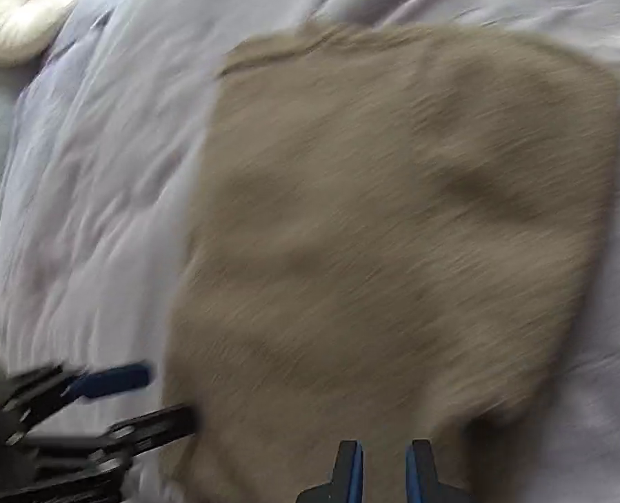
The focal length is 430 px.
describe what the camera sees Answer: A blurry view of a brown cloth item lying on pale, wrinkled bedding, with dark and blue gripper fingers at the bottom and lower left.
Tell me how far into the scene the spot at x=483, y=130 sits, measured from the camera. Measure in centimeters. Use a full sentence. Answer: The estimated depth of the spot at x=483, y=130 from the camera is 15.1 centimeters.
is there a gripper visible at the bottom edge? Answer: Yes, there is.
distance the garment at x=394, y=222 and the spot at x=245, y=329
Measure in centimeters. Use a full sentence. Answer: In the real scene, the garment at x=394, y=222 and the spot at x=245, y=329 are separated by 8.3 centimeters, point to point.
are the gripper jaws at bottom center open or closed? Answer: They're open, with a gap between the two fingers.
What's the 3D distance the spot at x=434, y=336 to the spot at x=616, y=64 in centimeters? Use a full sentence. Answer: The Euclidean distance from the spot at x=434, y=336 to the spot at x=616, y=64 measures 15.2 centimeters.
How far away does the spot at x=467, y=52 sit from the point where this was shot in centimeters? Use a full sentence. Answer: The spot at x=467, y=52 is at a depth of 16.6 centimeters.
